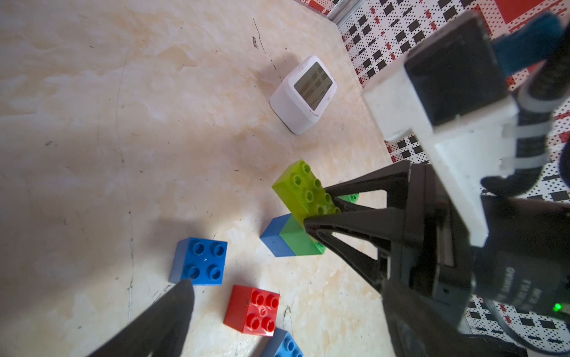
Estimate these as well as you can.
Would a line sliding down from the top of the photo reach the green brick seen at (297, 187) before the blue square brick seen at (282, 346)?
A: yes
B: no
A
Sliding a ruler held flat across the picture from its top edge downward, which of the blue square brick seen at (282, 346) or the green brick seen at (297, 187) does the ruler reach first?
A: the blue square brick
B: the green brick
B
